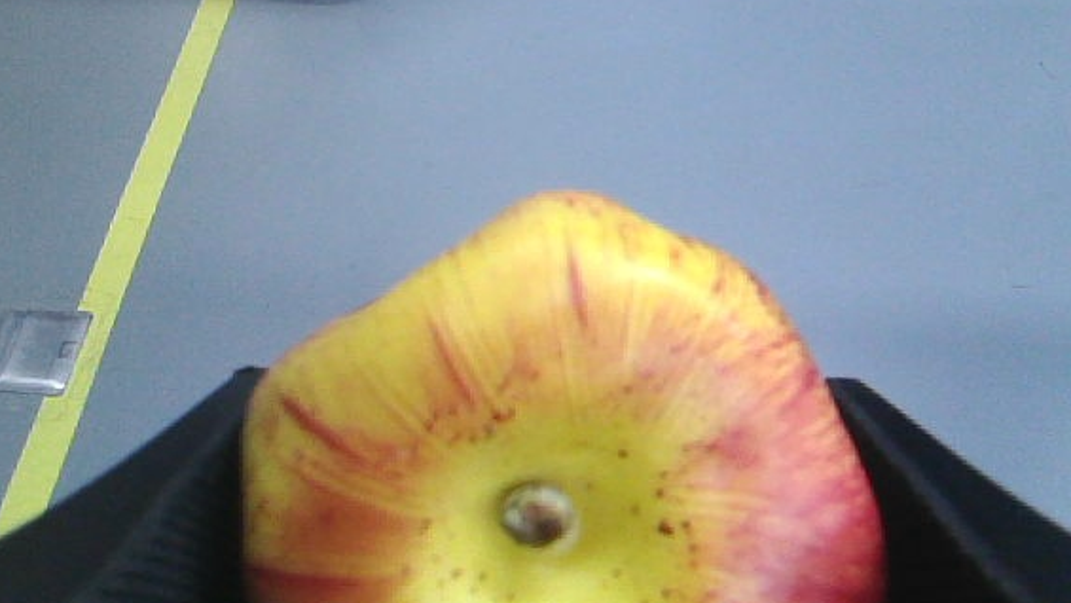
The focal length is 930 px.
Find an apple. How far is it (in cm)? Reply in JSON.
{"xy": [563, 465], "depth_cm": 9.8}
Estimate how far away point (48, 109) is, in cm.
144.1
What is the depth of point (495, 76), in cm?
146.4
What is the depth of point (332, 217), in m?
1.319
